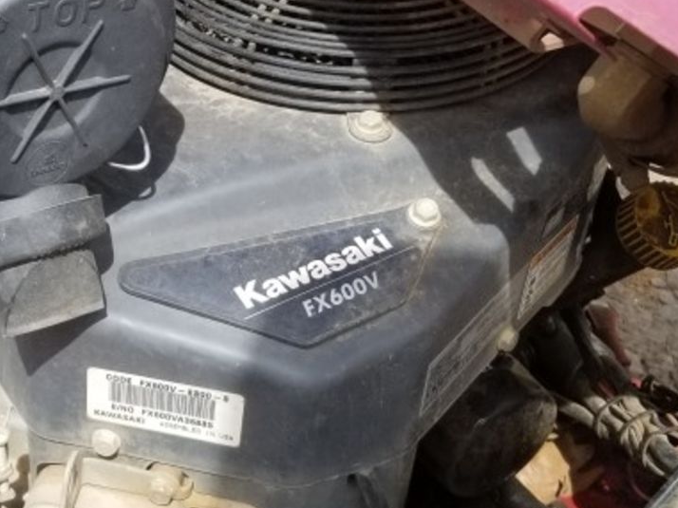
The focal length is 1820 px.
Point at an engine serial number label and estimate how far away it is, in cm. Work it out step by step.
Pixel: (166, 406)
Edges: (87, 389), (242, 421)
Span in pixels = √((242 - 87)² + (421 - 389)²) = 158 px
Actual span ≈ 6.4 cm
Depth = focal length · actual span / span in pixels = 1820 · 6.4 / 158 = 73.7 cm
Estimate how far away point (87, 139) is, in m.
0.700
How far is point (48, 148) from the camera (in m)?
0.692
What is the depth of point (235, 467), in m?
0.752
